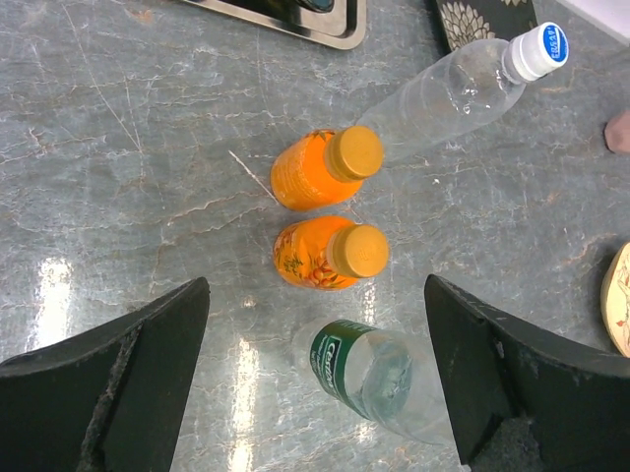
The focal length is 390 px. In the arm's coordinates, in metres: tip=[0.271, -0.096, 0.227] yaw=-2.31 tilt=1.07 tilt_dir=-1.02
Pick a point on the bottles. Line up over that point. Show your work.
Bottles: pixel (305, 254)
Where the gripper would land: (208, 285)
Offset right in the image ≈ 0.063 m
Offset up in the image ≈ 0.025 m
Image right, in the arm's axes = (cos(yaw), sin(yaw)) = (cos(-2.31), sin(-2.31)) = (-0.674, -0.739)
Image up, in the arm's axes = (-sin(yaw), cos(yaw)) = (0.739, -0.674)
Move = offset right * image right + offset up * image up = 0.063 * (-0.674, -0.739) + 0.025 * (0.739, -0.674) = (-0.024, -0.063) m
New position = tip + move = (0.271, -0.096) + (-0.024, -0.063) = (0.247, -0.159) m
Length of the move = sqrt((-0.024)^2 + (-0.063)^2) = 0.067 m
Lined up to begin with (within 0.02 m)? 0.067 >= 0.02, so no
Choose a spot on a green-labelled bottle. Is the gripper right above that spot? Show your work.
Green-labelled bottle: pixel (340, 359)
Where the gripper would land: (208, 285)
Offset right in the image ≈ 0.076 m
Offset up in the image ≈ -0.054 m
Image right, in the arm's axes = (cos(yaw), sin(yaw)) = (cos(-2.31), sin(-2.31)) = (-0.674, -0.739)
Image up, in the arm's axes = (-sin(yaw), cos(yaw)) = (0.739, -0.674)
Move = offset right * image right + offset up * image up = 0.076 * (-0.674, -0.739) + (-0.054) * (0.739, -0.674) = (-0.091, -0.020) m
New position = tip + move = (0.271, -0.096) + (-0.091, -0.020) = (0.180, -0.116) m
Length of the move = sqrt((-0.091)^2 + (-0.020)^2) = 0.093 m
Lined up (within 0.02 m)? 0.093 >= 0.02, so no
